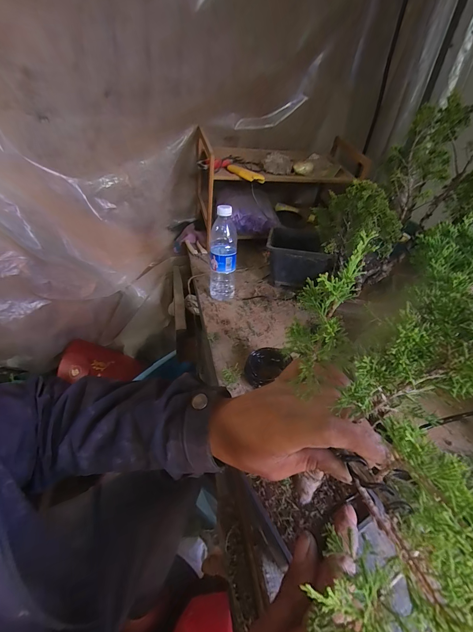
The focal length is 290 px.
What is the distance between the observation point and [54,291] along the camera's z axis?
837 mm

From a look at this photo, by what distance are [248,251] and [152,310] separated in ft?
1.206

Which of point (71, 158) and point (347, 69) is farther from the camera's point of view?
point (347, 69)

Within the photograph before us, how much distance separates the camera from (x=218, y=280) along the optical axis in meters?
0.713

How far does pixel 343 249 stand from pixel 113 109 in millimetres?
657

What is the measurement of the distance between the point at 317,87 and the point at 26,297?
3.685 feet

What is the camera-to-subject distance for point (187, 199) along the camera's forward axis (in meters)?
1.002

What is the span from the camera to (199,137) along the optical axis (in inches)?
34.93

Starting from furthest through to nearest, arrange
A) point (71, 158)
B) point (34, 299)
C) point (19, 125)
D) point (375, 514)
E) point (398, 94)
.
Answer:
point (398, 94)
point (34, 299)
point (71, 158)
point (19, 125)
point (375, 514)

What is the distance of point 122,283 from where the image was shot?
84.7 centimetres

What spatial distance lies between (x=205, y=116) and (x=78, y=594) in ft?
3.480

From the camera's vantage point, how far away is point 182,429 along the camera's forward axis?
0.850ft

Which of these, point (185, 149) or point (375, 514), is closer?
point (375, 514)

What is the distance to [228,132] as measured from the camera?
89.2cm

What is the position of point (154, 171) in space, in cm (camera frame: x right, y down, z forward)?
(-24.9, -43.9, 86.9)

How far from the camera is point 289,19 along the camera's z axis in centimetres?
83.4

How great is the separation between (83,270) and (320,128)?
952mm

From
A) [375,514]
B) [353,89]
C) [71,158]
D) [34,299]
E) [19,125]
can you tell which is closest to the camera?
[375,514]

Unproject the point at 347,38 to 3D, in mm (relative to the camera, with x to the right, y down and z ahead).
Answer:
(358, -894, 923)

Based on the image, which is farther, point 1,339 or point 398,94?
point 398,94

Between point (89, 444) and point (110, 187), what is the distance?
2.463 feet

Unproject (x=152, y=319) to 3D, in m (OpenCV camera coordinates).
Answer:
(-0.273, 0.012, 0.922)

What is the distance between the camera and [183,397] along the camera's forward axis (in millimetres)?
273
